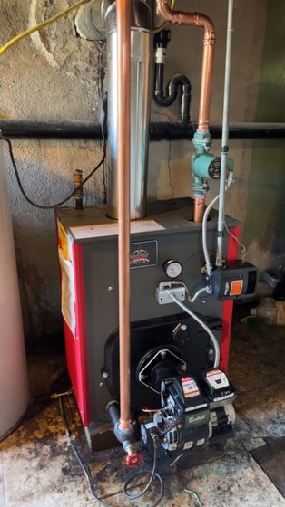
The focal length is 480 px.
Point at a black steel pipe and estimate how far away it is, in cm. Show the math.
Position in the image: (172, 82)
Edges: (156, 33), (182, 120)
Size in pixels = sqrt((182 - 156)^2 + (120 - 33)^2) = 91 px
Real size: about 32.8 cm
Distance = focal length * real size / size in pixels = 480 * 32.8 / 91 = 173.0 cm
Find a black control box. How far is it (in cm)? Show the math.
Position in the image: (233, 281)
Edges: (211, 287), (256, 272)
Size in pixels = sqrt((256 - 211)^2 + (287 - 272)^2) = 47 px
Real size: about 13.7 cm
Distance = focal length * real size / size in pixels = 480 * 13.7 / 47 = 139.9 cm
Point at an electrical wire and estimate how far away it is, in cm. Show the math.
Position in the image: (205, 226)
Edges: (207, 274), (230, 171)
Size in pixels = sqrt((230 - 207)^2 + (274 - 171)^2) = 106 px
Real size: about 31.4 cm
Distance = focal length * real size / size in pixels = 480 * 31.4 / 106 = 142.2 cm
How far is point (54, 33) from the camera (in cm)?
160.4
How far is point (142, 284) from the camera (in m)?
1.404
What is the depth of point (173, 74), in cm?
177.6
